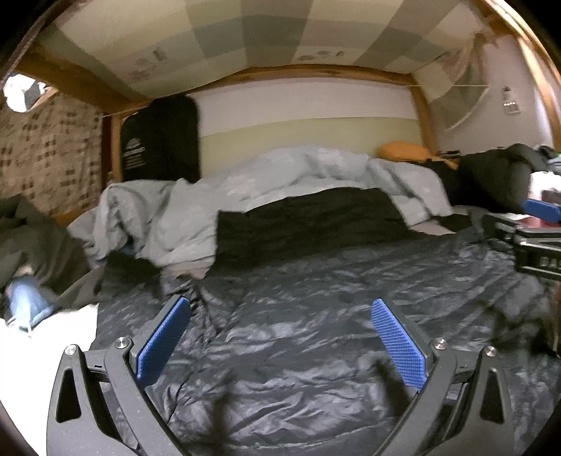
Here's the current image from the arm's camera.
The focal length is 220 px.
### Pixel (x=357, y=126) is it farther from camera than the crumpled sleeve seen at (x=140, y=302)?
yes

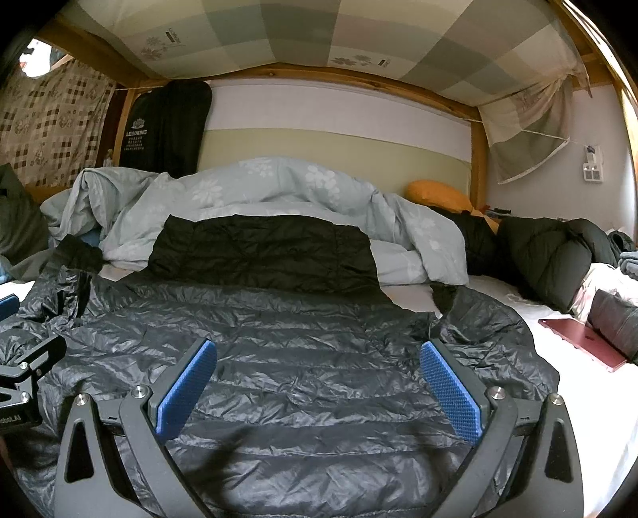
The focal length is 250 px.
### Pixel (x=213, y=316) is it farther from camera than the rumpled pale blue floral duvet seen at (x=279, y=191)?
no

